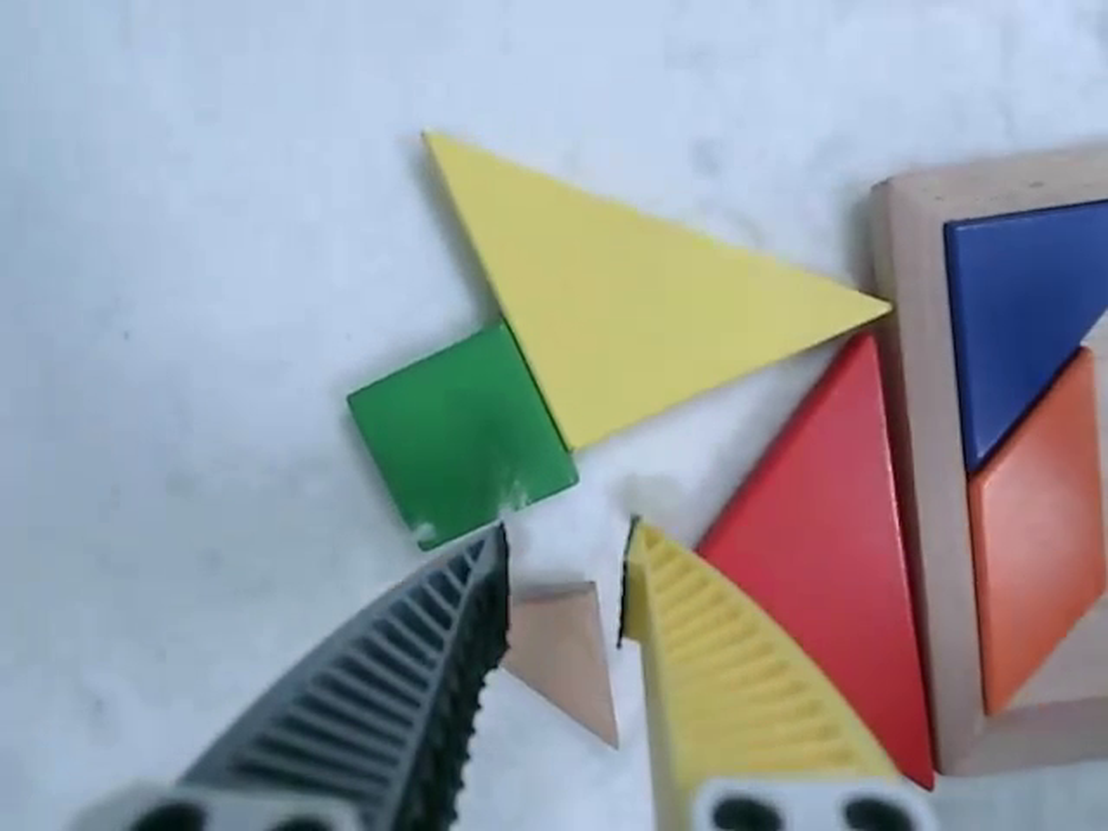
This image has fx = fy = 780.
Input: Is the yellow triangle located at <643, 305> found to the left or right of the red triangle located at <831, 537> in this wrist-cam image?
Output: left
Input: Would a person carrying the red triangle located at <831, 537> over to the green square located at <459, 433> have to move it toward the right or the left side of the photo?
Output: left
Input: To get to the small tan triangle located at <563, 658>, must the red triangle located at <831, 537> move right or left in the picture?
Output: left
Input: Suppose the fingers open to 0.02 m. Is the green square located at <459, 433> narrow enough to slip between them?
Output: no
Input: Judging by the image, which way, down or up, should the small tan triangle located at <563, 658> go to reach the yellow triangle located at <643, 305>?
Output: up
